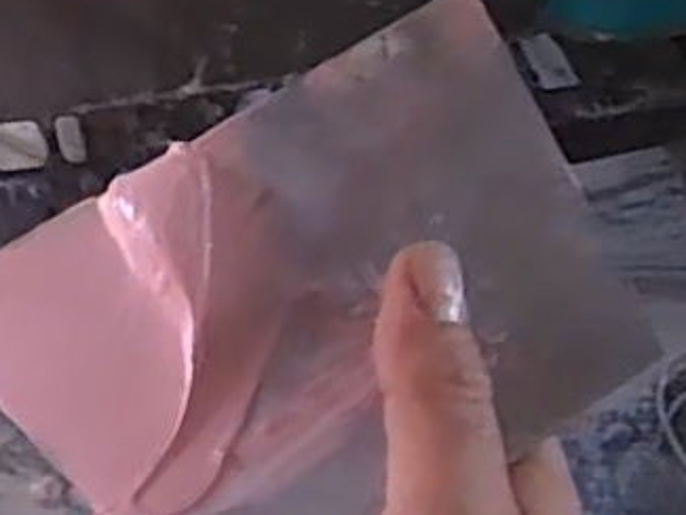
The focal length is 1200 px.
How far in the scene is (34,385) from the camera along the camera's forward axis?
10.03 inches

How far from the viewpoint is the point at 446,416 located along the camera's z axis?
23.7cm

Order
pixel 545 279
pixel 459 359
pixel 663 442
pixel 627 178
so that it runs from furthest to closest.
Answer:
pixel 627 178
pixel 663 442
pixel 545 279
pixel 459 359

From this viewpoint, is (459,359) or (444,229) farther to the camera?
(444,229)

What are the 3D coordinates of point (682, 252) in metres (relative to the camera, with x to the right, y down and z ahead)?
(0.312, -0.005, 1.107)

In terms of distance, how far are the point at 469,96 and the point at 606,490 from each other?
74.3cm

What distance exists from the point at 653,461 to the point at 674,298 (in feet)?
0.468

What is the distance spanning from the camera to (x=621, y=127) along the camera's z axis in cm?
57.1

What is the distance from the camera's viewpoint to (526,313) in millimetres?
265

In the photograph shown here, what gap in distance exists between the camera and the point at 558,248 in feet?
0.888

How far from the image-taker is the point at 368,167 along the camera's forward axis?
0.909 ft

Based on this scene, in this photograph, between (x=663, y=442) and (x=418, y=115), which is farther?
(x=663, y=442)

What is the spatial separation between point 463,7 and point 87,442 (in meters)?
0.134

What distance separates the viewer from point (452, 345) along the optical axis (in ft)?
0.799

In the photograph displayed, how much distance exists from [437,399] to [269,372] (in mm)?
40

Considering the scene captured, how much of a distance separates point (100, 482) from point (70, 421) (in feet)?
0.050

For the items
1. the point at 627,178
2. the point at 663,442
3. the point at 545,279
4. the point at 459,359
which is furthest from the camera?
the point at 627,178

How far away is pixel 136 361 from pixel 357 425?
4.9 centimetres

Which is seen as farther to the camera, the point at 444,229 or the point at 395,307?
the point at 444,229

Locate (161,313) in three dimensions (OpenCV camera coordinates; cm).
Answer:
(-3.9, 1.2, 25.7)

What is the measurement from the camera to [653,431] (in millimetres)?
999

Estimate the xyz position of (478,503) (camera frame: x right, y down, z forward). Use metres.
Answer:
(0.026, 0.047, 0.228)

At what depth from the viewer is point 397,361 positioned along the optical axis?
24.3 centimetres
